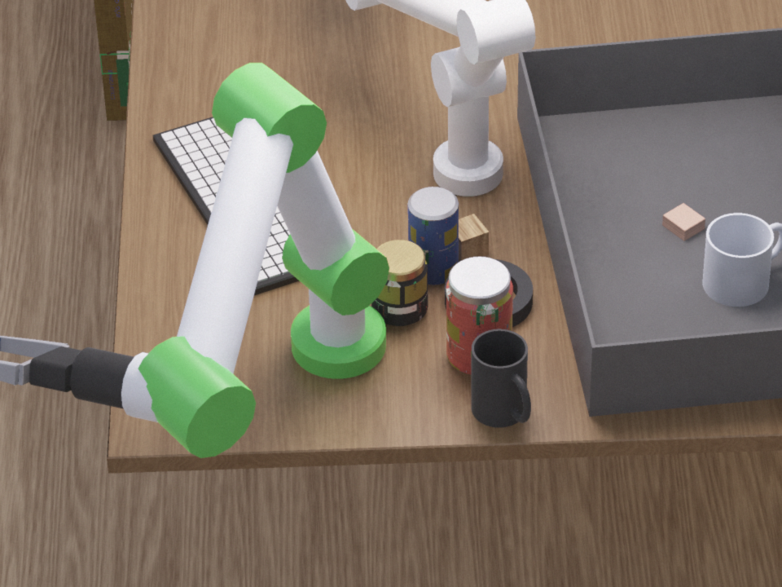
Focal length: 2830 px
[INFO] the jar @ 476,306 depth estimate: 3.54 m.
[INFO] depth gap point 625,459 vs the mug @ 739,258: 0.74 m.
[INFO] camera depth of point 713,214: 3.84 m.
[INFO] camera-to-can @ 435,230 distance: 3.68 m.
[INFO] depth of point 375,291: 3.56 m.
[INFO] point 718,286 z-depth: 3.70 m.
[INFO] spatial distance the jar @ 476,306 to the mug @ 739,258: 0.36 m.
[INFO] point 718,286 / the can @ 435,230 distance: 0.38 m.
